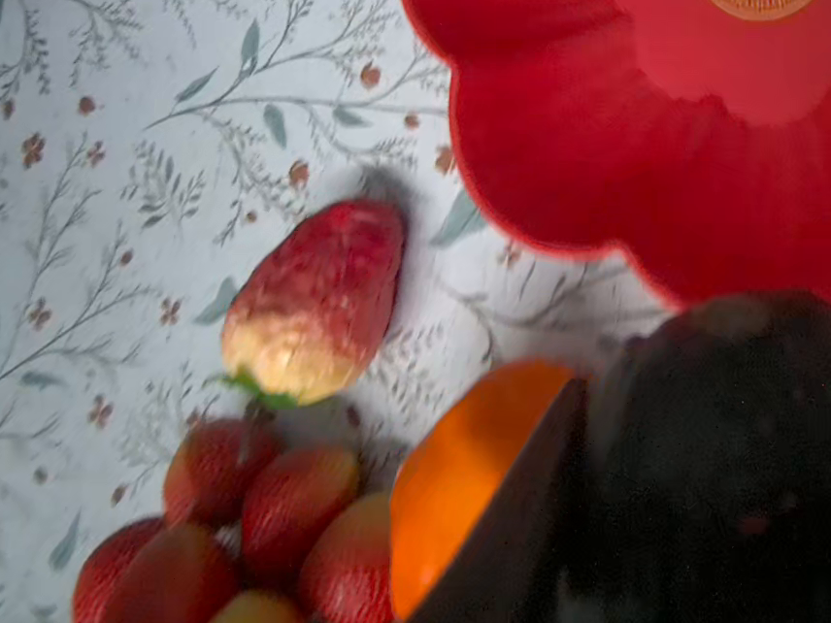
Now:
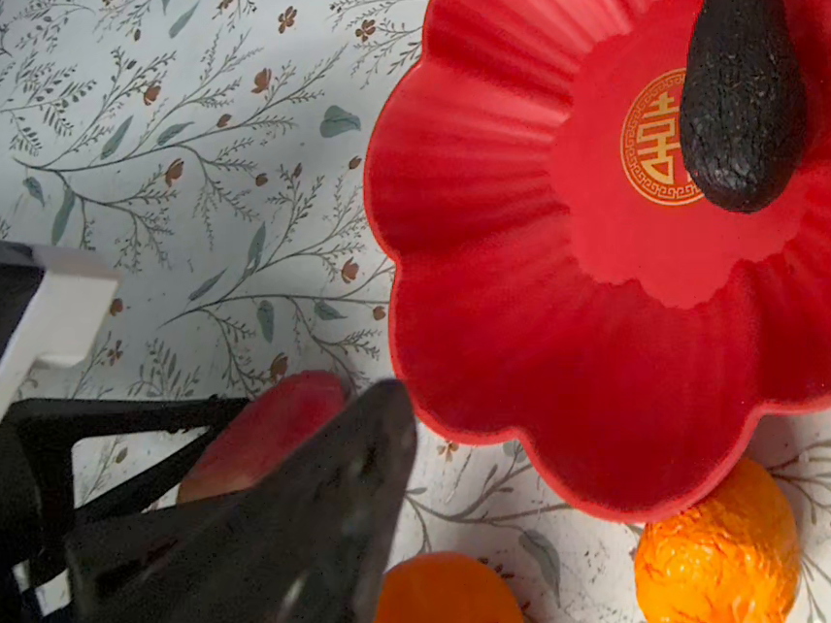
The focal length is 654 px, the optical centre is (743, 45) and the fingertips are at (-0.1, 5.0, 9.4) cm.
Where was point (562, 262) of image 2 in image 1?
[630, 75]
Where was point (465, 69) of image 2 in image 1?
out of view
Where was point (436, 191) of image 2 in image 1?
out of view
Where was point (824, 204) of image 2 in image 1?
out of view
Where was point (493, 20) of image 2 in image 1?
out of view
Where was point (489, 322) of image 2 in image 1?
[558, 133]
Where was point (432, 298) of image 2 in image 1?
[494, 105]
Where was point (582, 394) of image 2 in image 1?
[668, 209]
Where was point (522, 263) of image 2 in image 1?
[586, 74]
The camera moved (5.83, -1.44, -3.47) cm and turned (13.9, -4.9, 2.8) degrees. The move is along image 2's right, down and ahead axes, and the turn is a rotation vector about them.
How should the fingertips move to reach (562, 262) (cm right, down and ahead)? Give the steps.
Same point in image 1: (630, 75)
Lens distortion: small
Corrected for the turn = (630, 75) rotated by (-13.9, 4.9, -2.8) degrees = (689, 242)
Parallax in x = 689 - 562 = 127 px
Pixels from centre = 689 - 743 = -54 px
Depth = (focal length * move right - pixels from centre * move ahead) / parallax = (654 * 5.83 - (-54) * (-3.47)) / 127 = (3812.82 - 187.38) / 127 = 3625.44 / 127 = 28.5 cm
Right of the camera ~ -7.9 cm
Down from the camera ~ 8.8 cm
Offset = (right, down, depth) - fingertips = (-7.9, 8.8, 28.5) - (-0.1, 5.0, 9.4) = (-7.8, 3.8, 19.1) cm
Would the fingertips close on that exact spot? no
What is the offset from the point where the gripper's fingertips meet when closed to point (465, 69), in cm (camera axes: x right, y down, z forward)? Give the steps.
Same point in image 1: out of view, so can't triangulate
Depth by eye ~ 30.8 cm
Right of the camera ~ -13.0 cm
Down from the camera ~ 1.0 cm
Offset = (right, down, depth) - fingertips = (-13.0, 1.0, 30.8) - (-0.1, 5.0, 9.4) = (-12.9, -4.0, 21.4) cm
Would the fingertips close on that exact spot? no
